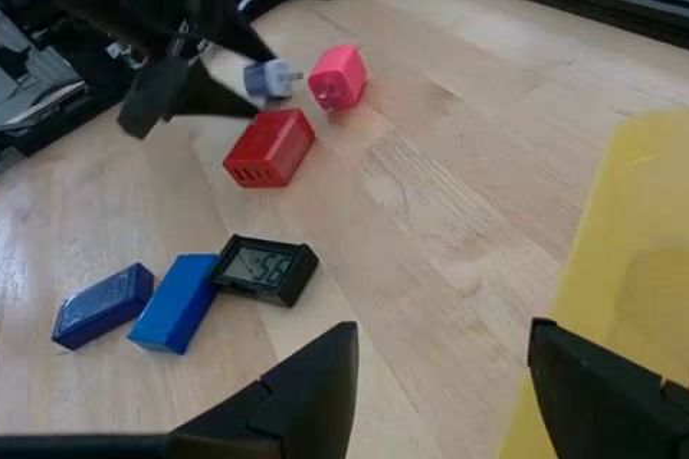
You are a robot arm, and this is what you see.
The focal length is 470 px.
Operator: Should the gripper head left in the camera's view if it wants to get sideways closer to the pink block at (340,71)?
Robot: yes
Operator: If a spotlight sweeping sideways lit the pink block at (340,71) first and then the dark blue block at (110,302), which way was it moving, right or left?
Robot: left
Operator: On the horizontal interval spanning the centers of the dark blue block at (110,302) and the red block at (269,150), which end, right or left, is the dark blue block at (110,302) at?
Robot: left
